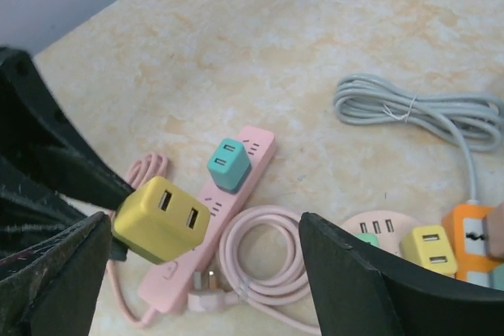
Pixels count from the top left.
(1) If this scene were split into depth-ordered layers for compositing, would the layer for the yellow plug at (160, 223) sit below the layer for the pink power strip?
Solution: no
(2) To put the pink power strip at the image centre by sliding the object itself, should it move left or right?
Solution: right
